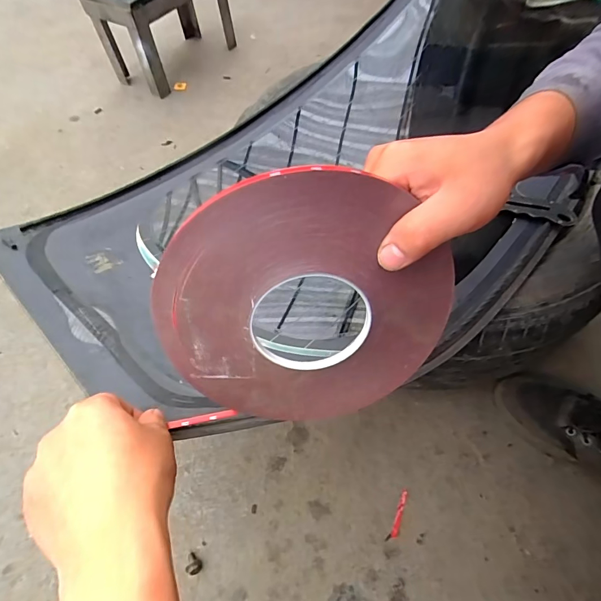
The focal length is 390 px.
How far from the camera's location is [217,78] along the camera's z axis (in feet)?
3.585

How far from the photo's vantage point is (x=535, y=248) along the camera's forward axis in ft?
1.479

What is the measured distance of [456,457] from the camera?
545mm

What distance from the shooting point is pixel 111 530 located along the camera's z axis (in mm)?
179

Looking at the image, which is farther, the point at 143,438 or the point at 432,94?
the point at 432,94

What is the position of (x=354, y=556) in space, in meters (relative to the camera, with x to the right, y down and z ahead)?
(0.068, 0.321, 0.490)

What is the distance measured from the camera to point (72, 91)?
105.3 centimetres

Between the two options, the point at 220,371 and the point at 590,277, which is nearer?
the point at 220,371

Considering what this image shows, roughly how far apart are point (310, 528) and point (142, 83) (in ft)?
3.761

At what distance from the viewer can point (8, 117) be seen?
1029 mm

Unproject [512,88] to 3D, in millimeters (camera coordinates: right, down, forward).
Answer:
(598, -598, 1101)

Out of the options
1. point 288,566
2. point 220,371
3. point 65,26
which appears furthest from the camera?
point 65,26

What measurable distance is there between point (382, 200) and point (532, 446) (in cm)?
50.3

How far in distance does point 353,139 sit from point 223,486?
599 mm

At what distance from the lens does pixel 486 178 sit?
0.215 meters

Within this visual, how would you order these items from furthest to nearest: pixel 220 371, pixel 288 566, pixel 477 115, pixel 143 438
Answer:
pixel 477 115 → pixel 288 566 → pixel 220 371 → pixel 143 438

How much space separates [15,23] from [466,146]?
64.66 inches

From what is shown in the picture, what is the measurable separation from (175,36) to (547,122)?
124.6cm

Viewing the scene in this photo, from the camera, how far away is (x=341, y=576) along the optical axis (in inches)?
18.84

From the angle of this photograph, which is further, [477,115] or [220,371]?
[477,115]

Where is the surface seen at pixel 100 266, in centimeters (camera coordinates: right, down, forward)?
(-21.3, -3.6, 41.4)

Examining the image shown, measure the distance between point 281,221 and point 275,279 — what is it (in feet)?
0.119

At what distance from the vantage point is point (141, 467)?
0.206 meters
